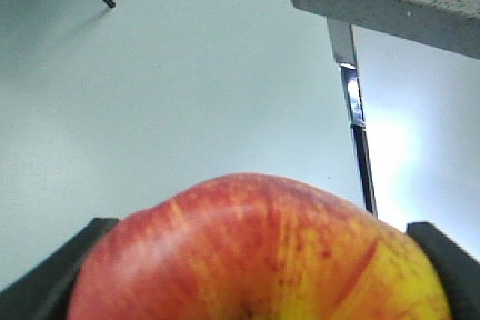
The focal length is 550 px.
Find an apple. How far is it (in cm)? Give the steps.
Position in the image: (252, 290)
Endpoints: (73, 289), (442, 289)
Size in the image = 442 - 73 = 369 px
Physical size: about 5.8 cm
Depth = focal length * physical size / size in the image = 550 * 5.8 / 369 = 8.6 cm
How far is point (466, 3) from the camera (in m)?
0.295
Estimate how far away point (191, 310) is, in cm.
8.0
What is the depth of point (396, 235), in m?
0.094
